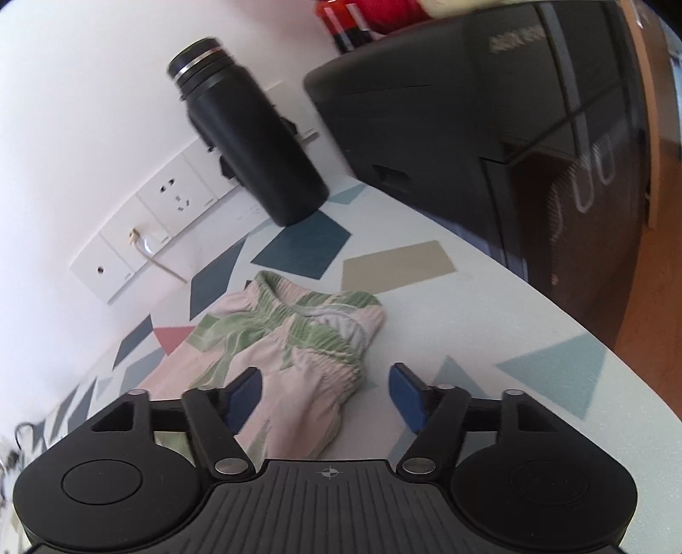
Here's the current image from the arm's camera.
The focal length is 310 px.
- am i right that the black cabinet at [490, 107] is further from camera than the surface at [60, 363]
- No.
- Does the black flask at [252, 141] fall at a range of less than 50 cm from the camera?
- Yes.
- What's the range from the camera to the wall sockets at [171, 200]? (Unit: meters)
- 0.393 m.
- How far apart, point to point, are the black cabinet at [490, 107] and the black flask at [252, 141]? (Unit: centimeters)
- 25.6 cm.
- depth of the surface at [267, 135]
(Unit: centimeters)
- 31.2 cm.
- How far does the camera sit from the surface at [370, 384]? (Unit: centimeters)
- 15.9 cm.
